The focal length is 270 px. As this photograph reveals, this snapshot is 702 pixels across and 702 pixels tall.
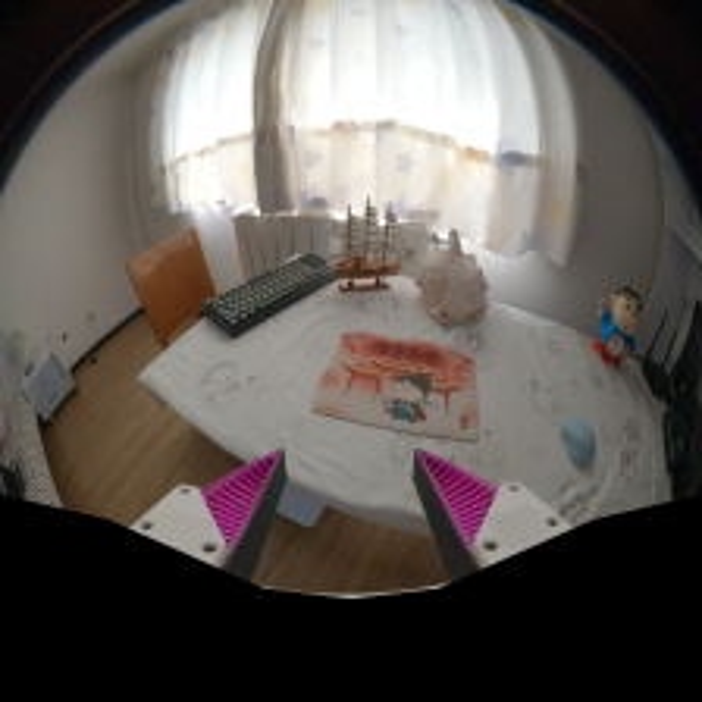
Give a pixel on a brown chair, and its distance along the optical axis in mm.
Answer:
(170, 283), 861 mm

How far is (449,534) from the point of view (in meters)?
0.081

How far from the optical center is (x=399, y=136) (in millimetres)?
626

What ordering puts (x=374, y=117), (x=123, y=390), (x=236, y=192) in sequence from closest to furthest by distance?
(x=374, y=117) → (x=236, y=192) → (x=123, y=390)

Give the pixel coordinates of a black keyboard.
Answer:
[267, 293]

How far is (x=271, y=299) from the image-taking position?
0.570 m

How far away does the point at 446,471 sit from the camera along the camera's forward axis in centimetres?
12.1

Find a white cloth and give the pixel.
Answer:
[283, 371]

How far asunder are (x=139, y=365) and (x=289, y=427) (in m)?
1.773

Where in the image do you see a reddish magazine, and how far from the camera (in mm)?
(399, 383), 447 mm

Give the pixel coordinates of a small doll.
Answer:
(622, 314)

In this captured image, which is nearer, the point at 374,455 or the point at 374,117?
the point at 374,455

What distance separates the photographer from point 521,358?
0.502 metres

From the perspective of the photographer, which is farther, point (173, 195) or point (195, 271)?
point (173, 195)

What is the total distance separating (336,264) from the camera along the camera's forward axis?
616 mm

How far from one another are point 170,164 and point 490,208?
4.804ft

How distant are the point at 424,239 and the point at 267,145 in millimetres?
611

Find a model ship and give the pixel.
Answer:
[368,246]

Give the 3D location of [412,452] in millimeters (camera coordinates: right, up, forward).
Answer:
(83, -141, 353)

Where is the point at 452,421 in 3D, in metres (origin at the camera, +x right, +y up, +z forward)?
(0.155, -0.110, 0.391)

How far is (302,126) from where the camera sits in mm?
688

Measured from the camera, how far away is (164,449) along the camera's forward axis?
3.478 feet

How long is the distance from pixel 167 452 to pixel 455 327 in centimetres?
135.1
